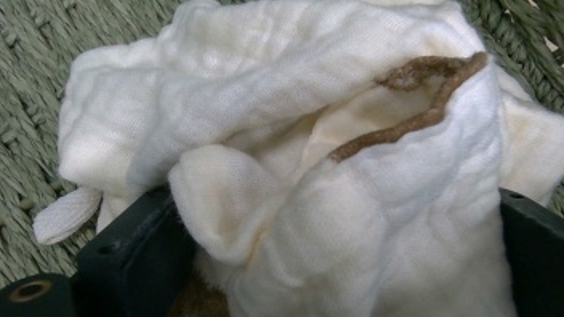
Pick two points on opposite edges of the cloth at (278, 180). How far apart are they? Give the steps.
Actual size ~ 12.2 cm
Opposite edges: (71, 180), (559, 180)
Size in pixels = 559 - 71 = 488 px
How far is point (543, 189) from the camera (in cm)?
8.7
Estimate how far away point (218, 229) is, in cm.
7.4
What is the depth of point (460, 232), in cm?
7.9
